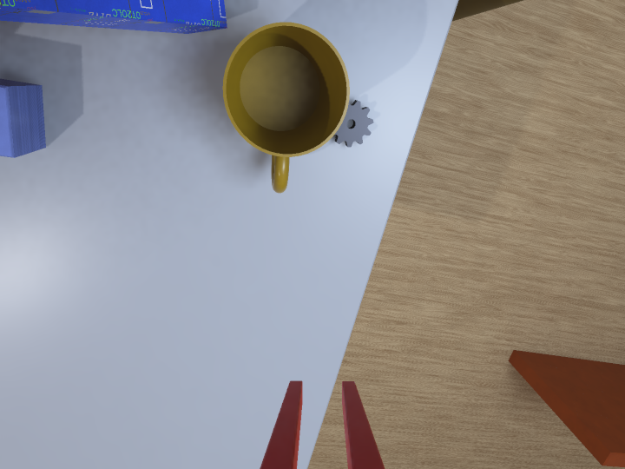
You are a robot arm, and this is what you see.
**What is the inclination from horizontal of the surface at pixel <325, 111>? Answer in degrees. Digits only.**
85

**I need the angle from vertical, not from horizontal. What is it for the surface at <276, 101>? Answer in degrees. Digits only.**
90

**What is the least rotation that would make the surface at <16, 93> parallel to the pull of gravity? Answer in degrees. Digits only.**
0

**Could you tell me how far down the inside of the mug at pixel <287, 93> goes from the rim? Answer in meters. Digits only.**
0.08

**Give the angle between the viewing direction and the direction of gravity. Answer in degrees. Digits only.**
23

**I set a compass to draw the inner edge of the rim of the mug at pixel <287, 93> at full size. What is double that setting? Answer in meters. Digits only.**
0.07

